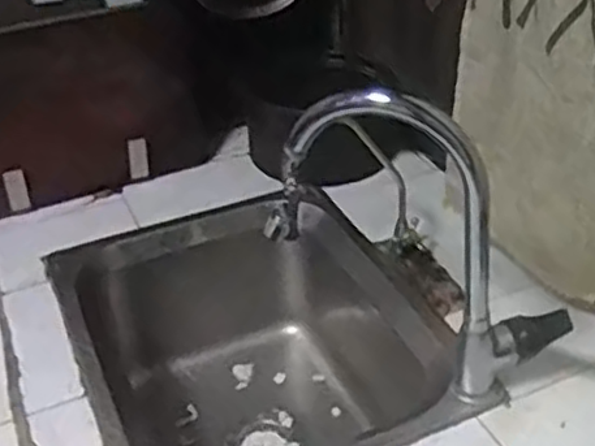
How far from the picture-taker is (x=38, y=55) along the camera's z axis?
3.708 ft

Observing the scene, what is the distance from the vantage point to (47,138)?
3.825 ft

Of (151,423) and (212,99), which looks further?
(212,99)

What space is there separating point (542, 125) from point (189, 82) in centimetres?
55.0

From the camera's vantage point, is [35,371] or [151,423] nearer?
[35,371]

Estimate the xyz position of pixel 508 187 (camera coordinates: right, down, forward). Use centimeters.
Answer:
(25.2, -4.2, 99.0)

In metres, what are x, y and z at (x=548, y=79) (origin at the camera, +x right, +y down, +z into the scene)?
(0.264, -0.151, 0.863)

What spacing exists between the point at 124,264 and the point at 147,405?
19.3cm

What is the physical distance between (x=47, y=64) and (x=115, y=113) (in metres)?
0.115

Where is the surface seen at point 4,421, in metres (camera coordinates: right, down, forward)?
(-0.295, 0.200, 0.884)

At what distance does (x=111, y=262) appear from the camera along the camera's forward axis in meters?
1.166

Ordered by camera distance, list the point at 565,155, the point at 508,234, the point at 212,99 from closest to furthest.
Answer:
the point at 565,155 → the point at 508,234 → the point at 212,99

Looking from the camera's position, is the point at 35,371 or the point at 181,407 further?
the point at 181,407

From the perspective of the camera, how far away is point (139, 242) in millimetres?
1175

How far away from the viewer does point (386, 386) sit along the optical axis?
1.177 m

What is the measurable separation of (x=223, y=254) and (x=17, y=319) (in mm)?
324

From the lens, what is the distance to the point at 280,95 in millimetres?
1301

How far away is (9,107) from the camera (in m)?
1.129

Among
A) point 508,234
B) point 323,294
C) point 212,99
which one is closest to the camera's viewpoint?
point 508,234

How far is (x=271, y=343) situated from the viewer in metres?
1.239

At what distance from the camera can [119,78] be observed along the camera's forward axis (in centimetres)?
119.7

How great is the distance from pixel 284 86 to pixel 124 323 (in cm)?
42.5

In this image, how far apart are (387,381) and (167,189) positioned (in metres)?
0.427
